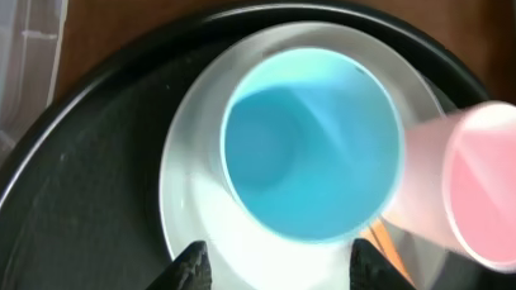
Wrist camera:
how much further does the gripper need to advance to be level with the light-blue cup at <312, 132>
14.9cm

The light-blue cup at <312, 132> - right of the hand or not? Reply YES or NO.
YES

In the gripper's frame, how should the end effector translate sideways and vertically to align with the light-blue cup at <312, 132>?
1.8cm right and 4.6cm down

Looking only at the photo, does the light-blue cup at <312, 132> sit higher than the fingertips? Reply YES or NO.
YES

